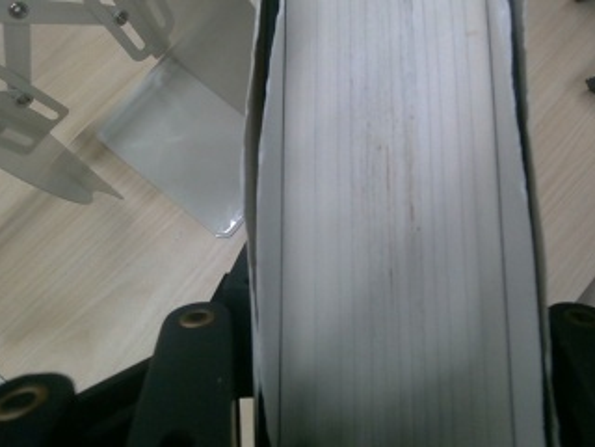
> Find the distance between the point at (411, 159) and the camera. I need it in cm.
roughly 6.7 centimeters
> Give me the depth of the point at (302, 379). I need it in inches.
roughly 2.7 inches
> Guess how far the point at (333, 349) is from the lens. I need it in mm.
roughly 67 millimeters
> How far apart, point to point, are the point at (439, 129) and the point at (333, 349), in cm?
roughly 4.1 centimeters
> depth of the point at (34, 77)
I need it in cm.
roughly 33.3 centimeters
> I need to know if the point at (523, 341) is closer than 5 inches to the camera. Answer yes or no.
yes
